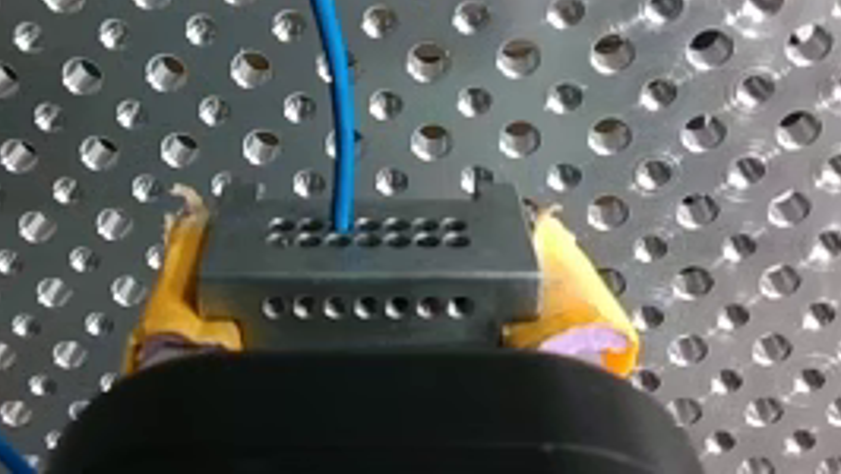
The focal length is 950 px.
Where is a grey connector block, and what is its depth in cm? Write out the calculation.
Location: (415, 282)
Opposite edges: (200, 269), (535, 265)
Size in pixels = sqrt((535 - 200)^2 + (269 - 265)^2) = 335 px
Real size ≈ 4.2 cm
Distance from the camera = focal length * real size / size in pixels = 950 * 4.2 / 335 = 11.9 cm
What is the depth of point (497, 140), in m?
0.219
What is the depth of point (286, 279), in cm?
11.8
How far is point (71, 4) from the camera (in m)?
0.215
